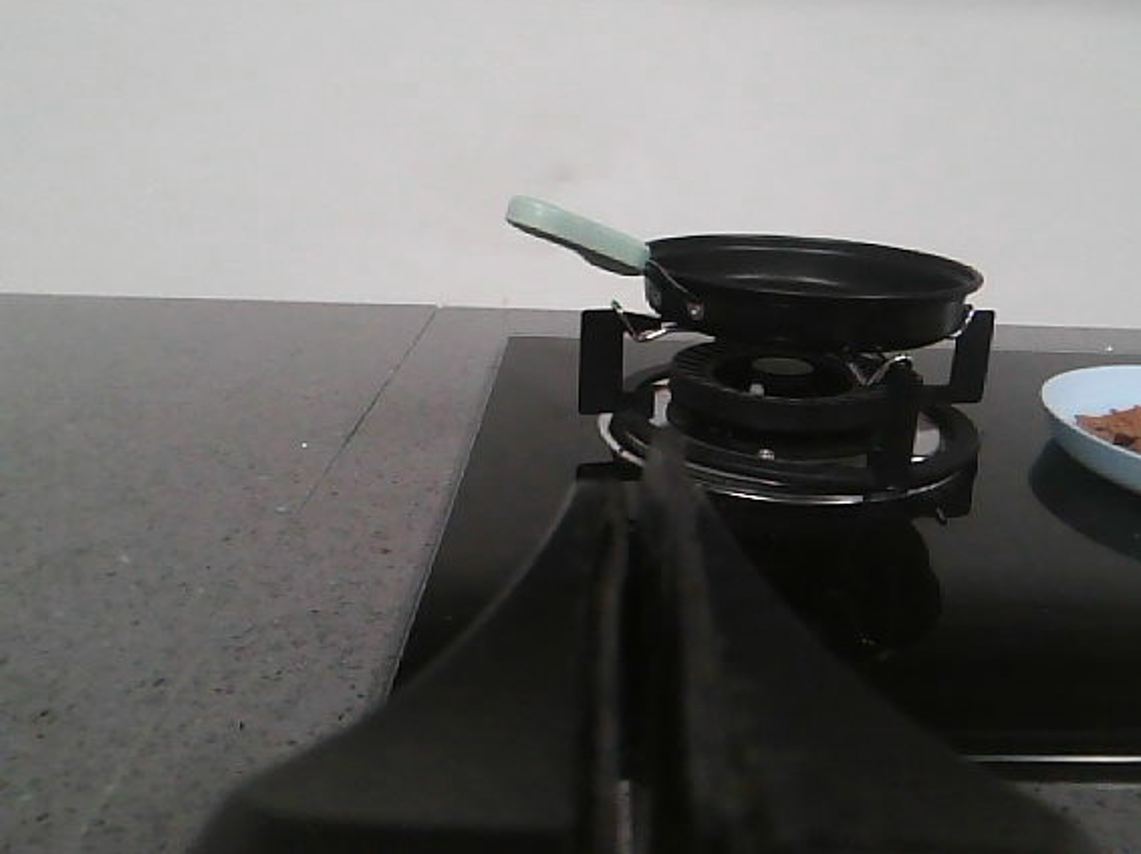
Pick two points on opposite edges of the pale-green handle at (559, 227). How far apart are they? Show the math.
True size ≈ 6.2 cm
Opposite edges: (509, 207), (646, 264)
Size in pixels = sqrt((646 - 509)^2 + (264 - 207)^2) = 148 px
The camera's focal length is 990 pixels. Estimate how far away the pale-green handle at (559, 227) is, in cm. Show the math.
Depth = focal length * true size / size in pixels = 990 * 6.2 / 148 = 41.5 cm
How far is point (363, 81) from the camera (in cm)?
69.6
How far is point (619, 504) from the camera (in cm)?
12.0
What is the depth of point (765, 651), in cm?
8.0
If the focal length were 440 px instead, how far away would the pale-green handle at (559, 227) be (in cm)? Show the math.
Depth = focal length * true size / size in pixels = 440 * 6.2 / 148 = 18.4 cm
